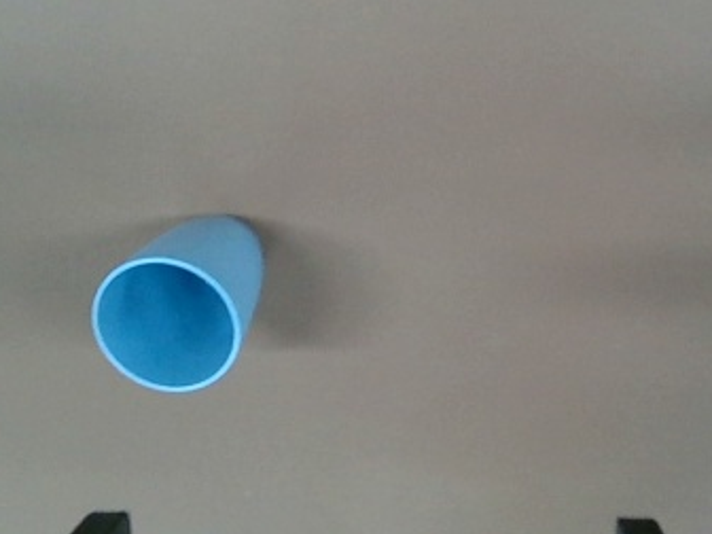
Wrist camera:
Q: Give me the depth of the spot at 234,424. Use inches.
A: 23.0 inches
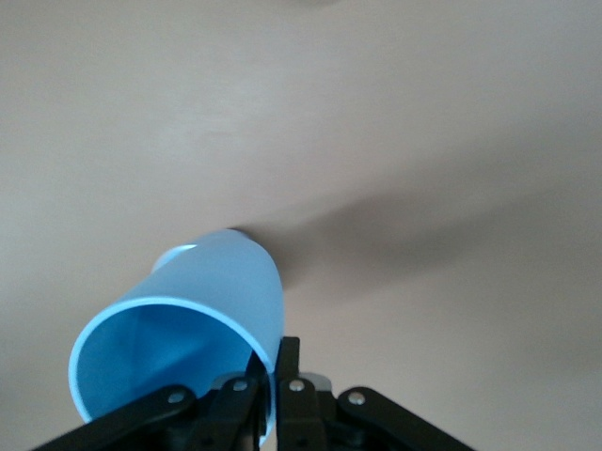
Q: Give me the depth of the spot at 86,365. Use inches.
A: 5.1 inches
